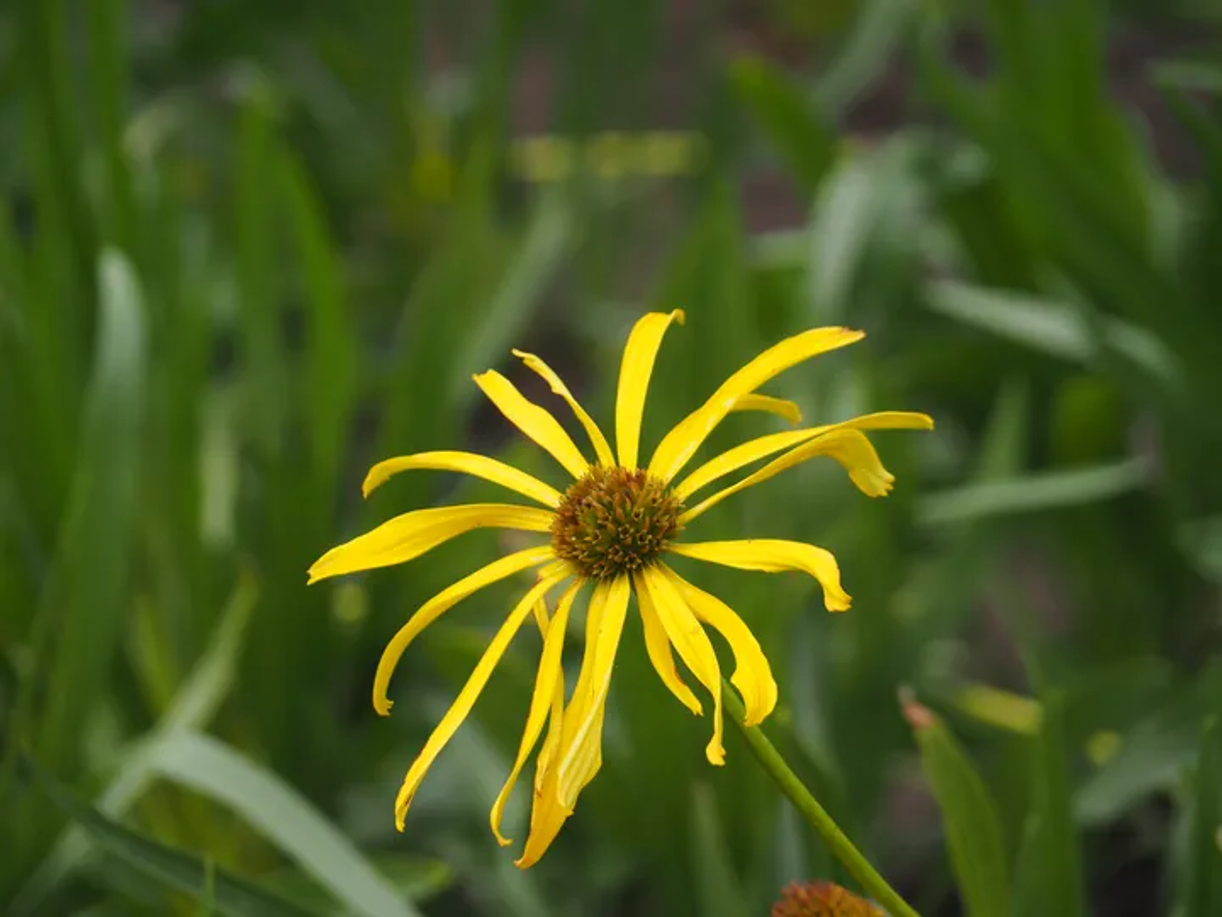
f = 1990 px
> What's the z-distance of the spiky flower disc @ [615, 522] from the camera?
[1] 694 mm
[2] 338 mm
2
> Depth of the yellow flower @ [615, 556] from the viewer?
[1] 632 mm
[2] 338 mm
2
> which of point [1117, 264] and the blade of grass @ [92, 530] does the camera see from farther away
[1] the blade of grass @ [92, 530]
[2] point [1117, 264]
2
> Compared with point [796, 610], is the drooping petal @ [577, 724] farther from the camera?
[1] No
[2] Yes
1
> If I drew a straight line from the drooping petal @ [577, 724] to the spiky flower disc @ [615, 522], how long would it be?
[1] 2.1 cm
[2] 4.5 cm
2
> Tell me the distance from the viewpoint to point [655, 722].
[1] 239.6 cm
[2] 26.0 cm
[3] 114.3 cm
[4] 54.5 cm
4
